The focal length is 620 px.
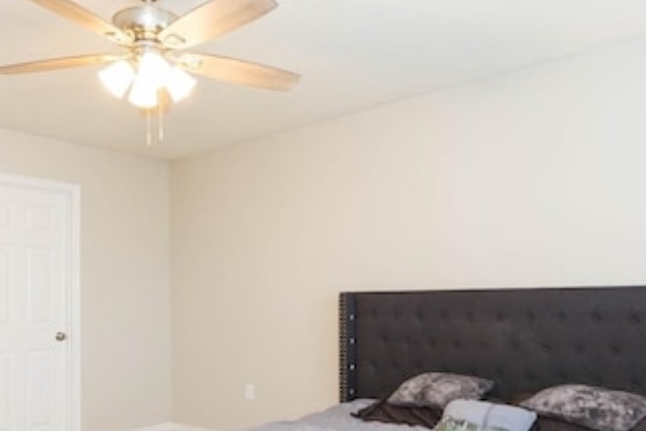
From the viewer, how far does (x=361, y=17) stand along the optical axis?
2913 mm

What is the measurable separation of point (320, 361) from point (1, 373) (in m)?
2.34

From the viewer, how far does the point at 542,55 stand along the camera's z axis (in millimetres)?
3548

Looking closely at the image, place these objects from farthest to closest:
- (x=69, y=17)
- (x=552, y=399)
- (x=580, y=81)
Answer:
(x=580, y=81) → (x=552, y=399) → (x=69, y=17)

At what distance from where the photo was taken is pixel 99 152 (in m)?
4.96

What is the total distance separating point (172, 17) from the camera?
235cm

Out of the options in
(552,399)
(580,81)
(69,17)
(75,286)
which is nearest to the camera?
(69,17)

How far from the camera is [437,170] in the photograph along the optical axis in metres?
4.01

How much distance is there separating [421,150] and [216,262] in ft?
6.52

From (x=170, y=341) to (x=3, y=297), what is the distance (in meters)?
1.59

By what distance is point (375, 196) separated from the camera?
14.0 ft

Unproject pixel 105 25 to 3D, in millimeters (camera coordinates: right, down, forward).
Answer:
(-761, -655, 2142)

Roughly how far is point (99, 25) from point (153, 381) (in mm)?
3778

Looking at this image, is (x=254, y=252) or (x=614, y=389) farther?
(x=254, y=252)

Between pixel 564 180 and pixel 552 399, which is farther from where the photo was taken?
pixel 564 180

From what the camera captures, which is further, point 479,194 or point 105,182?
point 105,182

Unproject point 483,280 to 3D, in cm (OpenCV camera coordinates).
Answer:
(93, 40, 378)

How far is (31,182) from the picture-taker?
4.43 m

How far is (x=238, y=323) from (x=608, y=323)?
8.78 ft

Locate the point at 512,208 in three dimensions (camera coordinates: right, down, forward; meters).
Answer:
(1.05, -0.02, 3.72)

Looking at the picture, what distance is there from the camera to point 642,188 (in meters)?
3.34

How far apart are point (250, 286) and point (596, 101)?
8.72 feet

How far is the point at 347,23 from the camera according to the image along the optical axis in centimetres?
297
